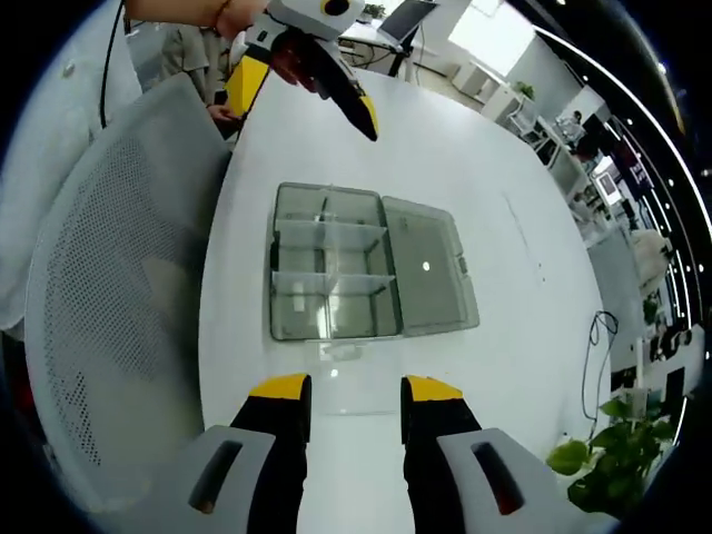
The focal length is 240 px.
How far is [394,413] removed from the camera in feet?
0.706

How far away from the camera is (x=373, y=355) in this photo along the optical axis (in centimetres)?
23.5

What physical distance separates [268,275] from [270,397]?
0.566ft

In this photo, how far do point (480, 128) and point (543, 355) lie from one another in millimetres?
712

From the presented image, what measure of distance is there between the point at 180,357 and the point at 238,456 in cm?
18.9

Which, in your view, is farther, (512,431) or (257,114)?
(257,114)

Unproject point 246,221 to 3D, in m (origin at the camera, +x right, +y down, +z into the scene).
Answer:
(-0.128, -0.059, 0.248)

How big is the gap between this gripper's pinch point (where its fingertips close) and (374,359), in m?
0.112

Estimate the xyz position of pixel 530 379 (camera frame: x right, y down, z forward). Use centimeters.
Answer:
(28.9, 17.9, 28.4)

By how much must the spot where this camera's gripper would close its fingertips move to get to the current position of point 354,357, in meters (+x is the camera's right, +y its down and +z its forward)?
(-0.006, 0.010, 0.064)

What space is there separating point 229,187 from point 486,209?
44.4 centimetres

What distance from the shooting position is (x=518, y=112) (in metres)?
2.185

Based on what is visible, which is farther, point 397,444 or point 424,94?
point 424,94

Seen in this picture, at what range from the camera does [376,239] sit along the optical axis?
25.2 cm

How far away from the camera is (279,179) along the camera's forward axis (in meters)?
0.285

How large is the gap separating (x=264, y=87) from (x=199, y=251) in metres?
0.411

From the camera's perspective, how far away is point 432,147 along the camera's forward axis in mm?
431

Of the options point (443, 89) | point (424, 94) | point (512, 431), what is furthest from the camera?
point (443, 89)

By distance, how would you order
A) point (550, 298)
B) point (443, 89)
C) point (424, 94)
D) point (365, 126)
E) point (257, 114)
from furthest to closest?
point (443, 89), point (424, 94), point (550, 298), point (257, 114), point (365, 126)

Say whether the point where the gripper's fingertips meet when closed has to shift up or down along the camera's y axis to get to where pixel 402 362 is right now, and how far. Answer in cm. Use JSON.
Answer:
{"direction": "down", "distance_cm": 3.5}

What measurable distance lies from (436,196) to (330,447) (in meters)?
0.383

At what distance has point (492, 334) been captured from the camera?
292mm

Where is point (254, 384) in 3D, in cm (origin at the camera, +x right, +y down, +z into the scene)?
(-9.7, 10.5, 18.9)

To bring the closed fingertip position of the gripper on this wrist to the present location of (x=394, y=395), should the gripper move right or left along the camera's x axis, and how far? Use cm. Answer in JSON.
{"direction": "right", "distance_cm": 3.5}

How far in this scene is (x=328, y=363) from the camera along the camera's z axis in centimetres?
21.9

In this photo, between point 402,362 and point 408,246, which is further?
point 408,246

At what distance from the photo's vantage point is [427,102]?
21.74 inches
